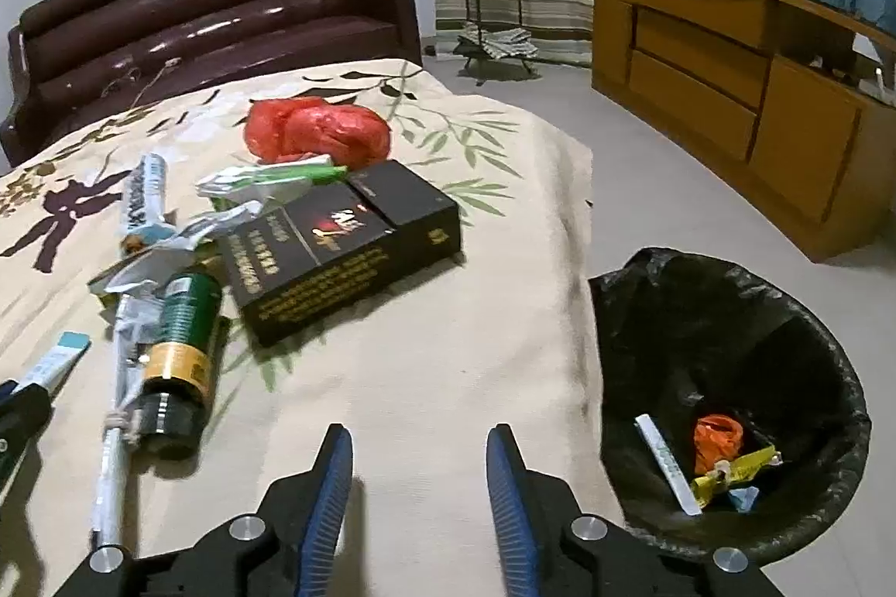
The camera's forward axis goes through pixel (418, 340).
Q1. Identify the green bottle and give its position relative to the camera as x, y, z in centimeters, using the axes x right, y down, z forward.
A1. [-7.8, 2.3, 13.9]

